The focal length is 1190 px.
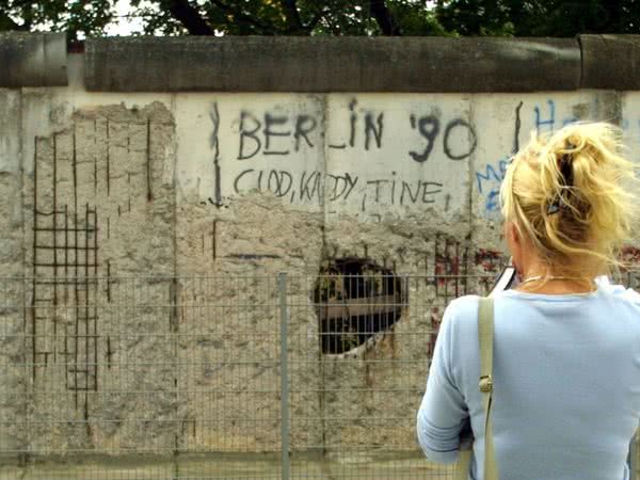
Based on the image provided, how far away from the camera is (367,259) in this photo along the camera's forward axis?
807 centimetres

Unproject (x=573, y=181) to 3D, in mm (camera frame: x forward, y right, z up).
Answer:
(2296, 489, 112)

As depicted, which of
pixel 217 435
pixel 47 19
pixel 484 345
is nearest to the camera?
pixel 484 345

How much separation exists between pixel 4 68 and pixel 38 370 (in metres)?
1.99

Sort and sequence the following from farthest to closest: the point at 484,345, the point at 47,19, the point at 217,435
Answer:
the point at 47,19, the point at 217,435, the point at 484,345

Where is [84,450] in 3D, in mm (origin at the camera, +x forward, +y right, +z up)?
(7539, -1497, -1341)

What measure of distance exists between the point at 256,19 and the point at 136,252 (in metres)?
10.6

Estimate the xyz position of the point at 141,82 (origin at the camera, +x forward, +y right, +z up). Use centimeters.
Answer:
(785, -118, 104)

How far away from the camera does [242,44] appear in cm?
787

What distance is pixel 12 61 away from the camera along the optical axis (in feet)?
25.4

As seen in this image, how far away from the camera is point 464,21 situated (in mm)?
17164

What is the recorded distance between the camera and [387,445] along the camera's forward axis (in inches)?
294

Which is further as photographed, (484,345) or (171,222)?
(171,222)

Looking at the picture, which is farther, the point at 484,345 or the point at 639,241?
the point at 639,241

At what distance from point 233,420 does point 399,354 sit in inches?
47.9

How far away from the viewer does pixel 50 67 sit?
779 centimetres

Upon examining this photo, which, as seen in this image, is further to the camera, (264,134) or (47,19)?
(47,19)

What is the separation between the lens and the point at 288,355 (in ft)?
25.7

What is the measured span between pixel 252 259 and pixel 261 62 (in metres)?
1.32

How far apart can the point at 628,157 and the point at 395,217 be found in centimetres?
162

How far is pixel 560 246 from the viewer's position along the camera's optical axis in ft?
7.60

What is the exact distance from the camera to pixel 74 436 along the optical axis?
7593 mm

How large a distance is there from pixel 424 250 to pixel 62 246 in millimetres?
2427
